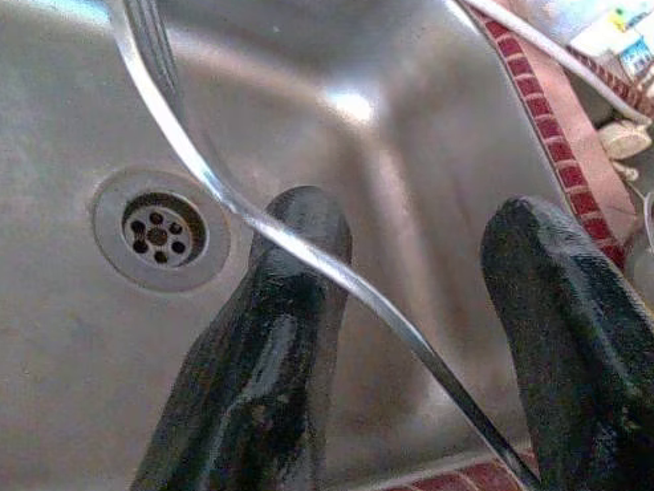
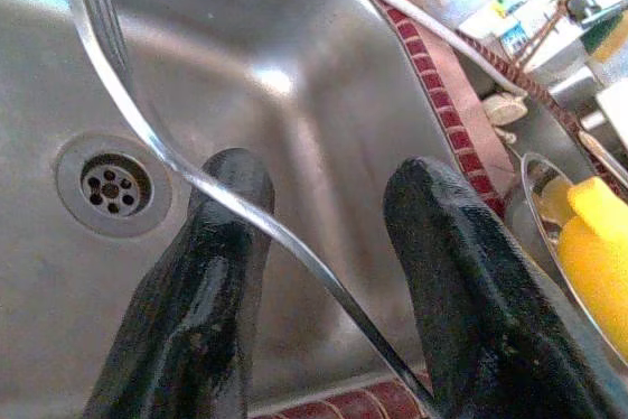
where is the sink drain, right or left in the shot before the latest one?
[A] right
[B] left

[B]

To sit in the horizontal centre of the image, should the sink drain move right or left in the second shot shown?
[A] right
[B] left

[A]

